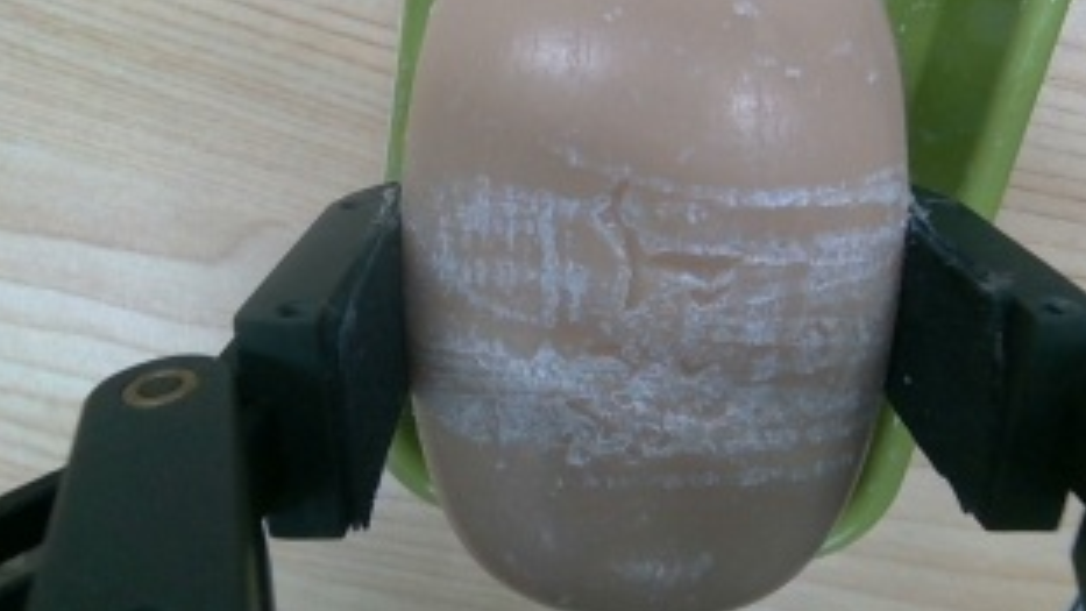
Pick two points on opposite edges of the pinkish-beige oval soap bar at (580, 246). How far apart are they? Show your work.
Actual size ≈ 5.0 cm
Edge pixels: (406, 246), (899, 246)
Size in pixels = 899 - 406 = 493 px
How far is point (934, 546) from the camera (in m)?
0.173
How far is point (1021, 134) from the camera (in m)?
0.116
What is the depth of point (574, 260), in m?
0.069
